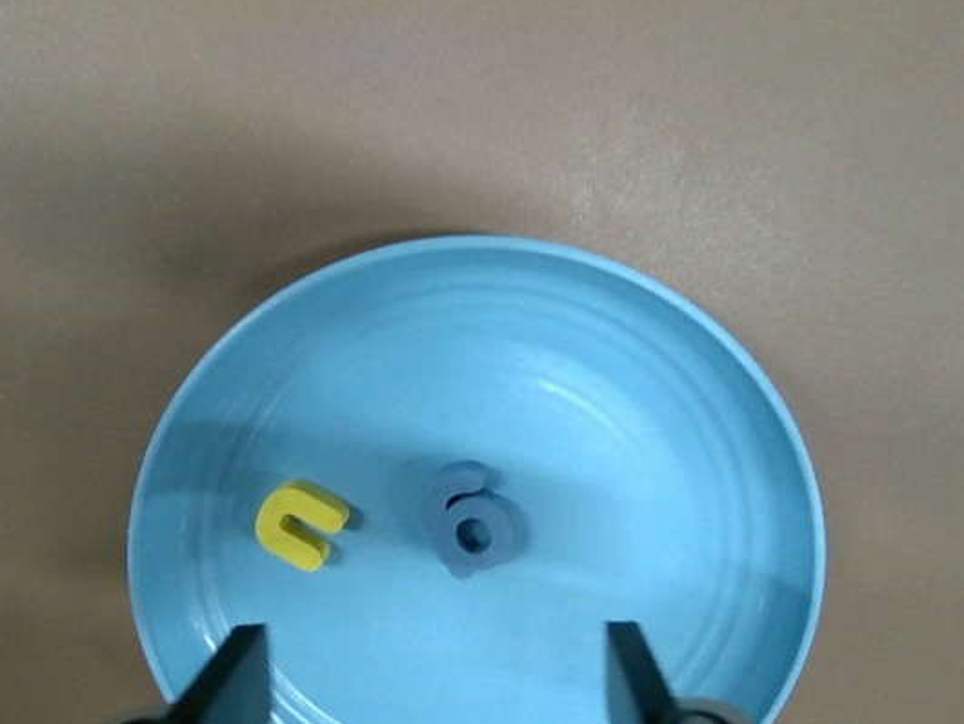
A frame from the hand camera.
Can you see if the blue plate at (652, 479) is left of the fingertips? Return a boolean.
false

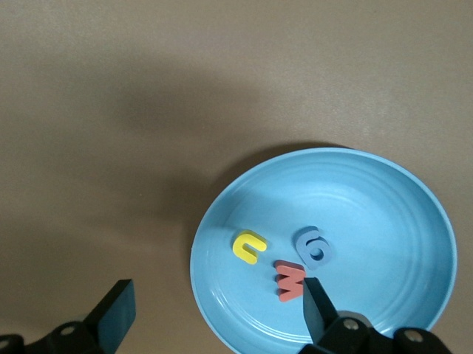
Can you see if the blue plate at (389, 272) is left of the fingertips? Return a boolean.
false

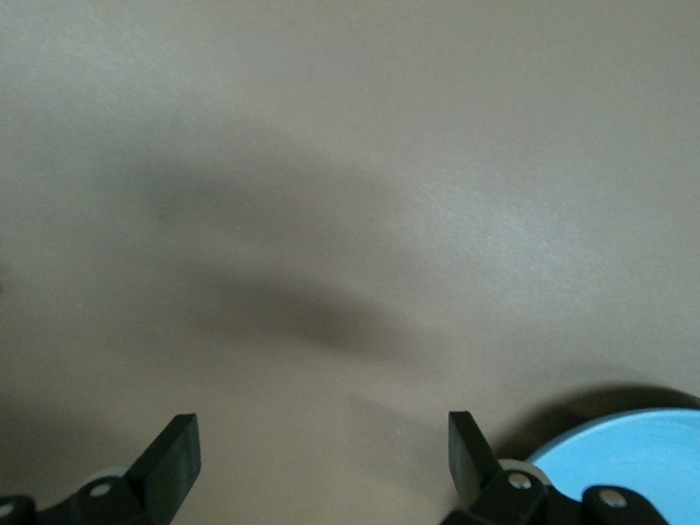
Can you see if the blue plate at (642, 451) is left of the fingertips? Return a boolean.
false

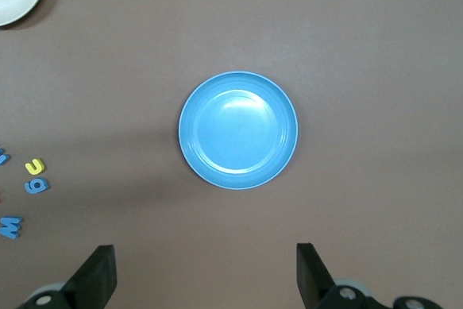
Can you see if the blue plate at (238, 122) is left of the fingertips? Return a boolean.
false

